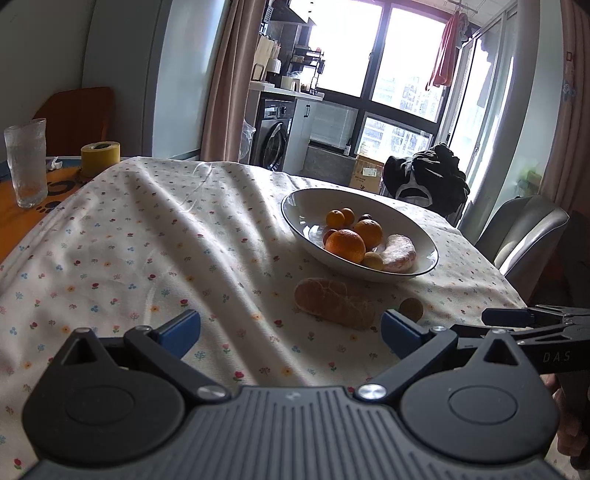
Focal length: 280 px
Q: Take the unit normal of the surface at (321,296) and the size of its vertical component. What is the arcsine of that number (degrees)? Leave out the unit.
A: 53
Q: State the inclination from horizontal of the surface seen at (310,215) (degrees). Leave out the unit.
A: 36
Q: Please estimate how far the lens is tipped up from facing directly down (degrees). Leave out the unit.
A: 60
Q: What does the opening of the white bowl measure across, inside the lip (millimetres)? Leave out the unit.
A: 197
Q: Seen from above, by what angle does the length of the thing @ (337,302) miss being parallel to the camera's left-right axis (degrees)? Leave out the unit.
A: 15
